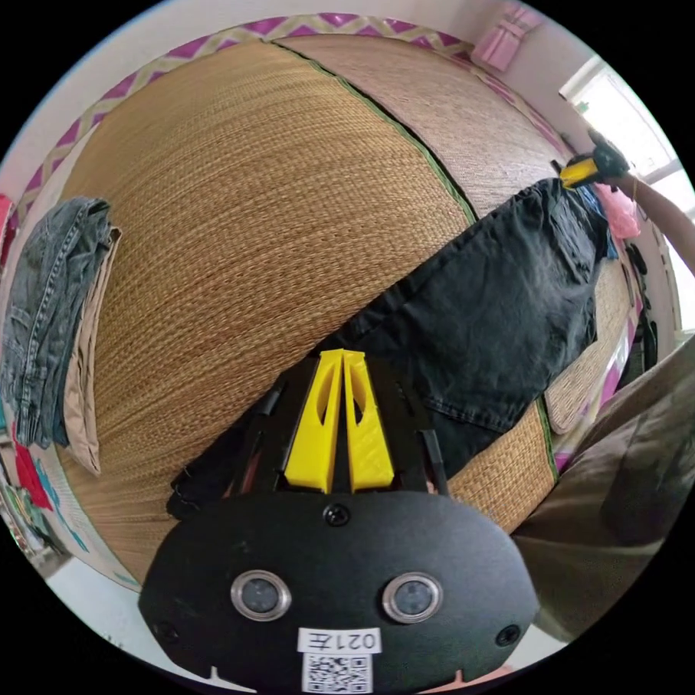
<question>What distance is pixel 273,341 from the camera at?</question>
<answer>roughly 239 mm</answer>
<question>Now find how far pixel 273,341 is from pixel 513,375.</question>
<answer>roughly 334 mm</answer>
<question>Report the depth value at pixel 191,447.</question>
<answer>roughly 219 mm</answer>
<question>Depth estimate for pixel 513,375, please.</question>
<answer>roughly 264 mm</answer>
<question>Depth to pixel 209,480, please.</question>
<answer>roughly 215 mm</answer>
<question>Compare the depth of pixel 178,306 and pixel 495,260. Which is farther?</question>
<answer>pixel 495,260</answer>
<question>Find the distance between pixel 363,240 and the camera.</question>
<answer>roughly 258 mm</answer>
